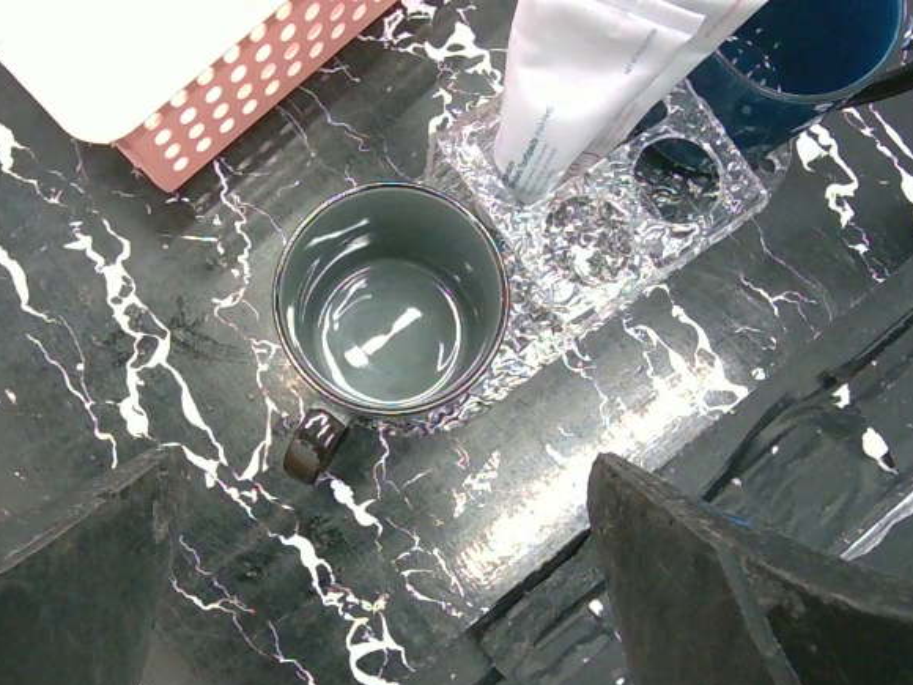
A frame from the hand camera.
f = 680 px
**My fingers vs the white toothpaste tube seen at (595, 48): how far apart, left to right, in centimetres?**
6.1 cm to the right

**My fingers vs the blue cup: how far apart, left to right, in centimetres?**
20.6 cm to the right

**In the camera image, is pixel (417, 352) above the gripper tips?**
Yes

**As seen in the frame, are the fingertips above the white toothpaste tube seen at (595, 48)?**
No

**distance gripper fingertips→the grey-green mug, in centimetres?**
Approx. 20.2 cm

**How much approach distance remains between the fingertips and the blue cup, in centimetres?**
Approx. 25.2 cm

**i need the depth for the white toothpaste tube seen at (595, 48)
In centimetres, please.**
Approx. 19.8 cm

